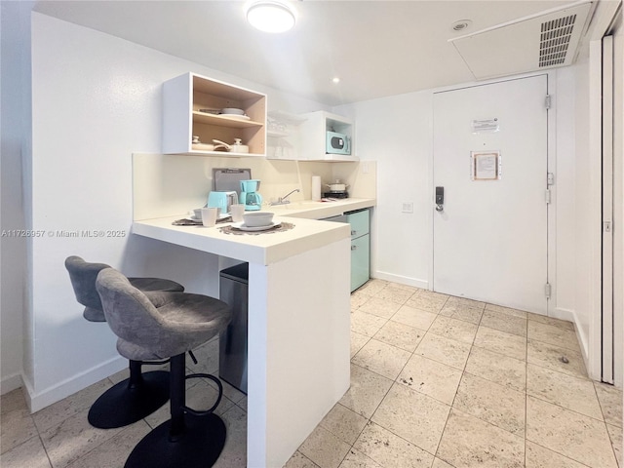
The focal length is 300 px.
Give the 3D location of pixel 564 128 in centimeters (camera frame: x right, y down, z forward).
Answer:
(207, -87, 245)

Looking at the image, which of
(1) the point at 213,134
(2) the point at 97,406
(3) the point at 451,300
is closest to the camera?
(2) the point at 97,406

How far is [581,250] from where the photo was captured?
2213 millimetres

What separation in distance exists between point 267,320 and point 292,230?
0.49 m

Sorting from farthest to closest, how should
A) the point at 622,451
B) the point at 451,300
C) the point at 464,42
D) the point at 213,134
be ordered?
the point at 451,300, the point at 213,134, the point at 464,42, the point at 622,451

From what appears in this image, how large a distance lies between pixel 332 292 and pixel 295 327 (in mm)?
320

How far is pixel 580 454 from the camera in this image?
130cm

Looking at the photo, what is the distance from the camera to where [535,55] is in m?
2.20

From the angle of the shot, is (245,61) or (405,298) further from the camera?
(405,298)

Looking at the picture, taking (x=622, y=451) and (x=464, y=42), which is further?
(x=464, y=42)

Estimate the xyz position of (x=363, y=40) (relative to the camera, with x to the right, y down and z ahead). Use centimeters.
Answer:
(33, -126, 195)

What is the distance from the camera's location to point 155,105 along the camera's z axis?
6.73 feet

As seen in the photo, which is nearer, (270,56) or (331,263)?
(331,263)

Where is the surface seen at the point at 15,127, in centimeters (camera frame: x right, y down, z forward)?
(-170, -61, 171)

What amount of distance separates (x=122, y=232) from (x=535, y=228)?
130 inches

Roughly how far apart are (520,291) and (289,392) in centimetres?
252

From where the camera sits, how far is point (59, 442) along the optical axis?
4.65 feet

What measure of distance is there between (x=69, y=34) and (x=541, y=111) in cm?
341

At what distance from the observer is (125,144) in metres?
1.92

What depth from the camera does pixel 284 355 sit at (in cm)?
125

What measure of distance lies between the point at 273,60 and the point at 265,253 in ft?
5.92

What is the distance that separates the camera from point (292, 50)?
209 cm

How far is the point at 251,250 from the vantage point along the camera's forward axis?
1175 millimetres
